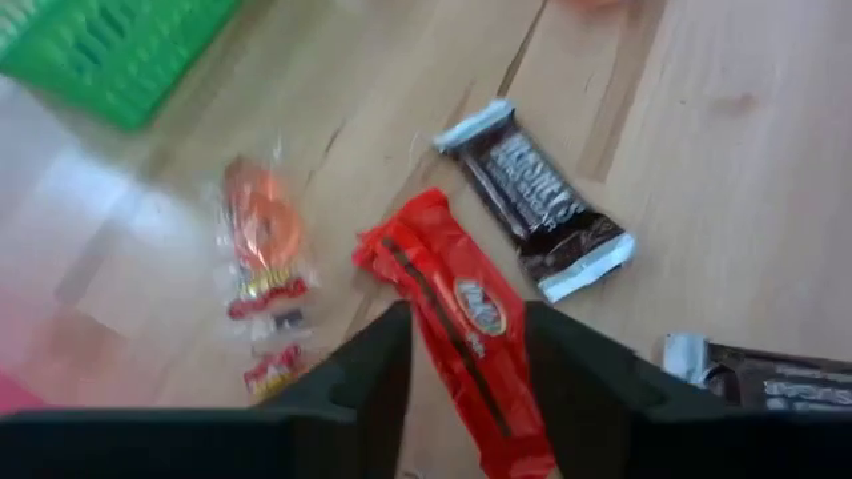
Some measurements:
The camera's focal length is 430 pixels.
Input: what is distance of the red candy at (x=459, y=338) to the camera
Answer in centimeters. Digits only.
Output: 11.6
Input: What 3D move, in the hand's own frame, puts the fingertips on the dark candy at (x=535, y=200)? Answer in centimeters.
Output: 2.4 to the right, then 2.1 up, then 3.9 forward
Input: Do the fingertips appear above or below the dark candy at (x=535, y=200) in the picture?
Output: below
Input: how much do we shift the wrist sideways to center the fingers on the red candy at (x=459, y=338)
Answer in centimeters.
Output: 0.2 to the left
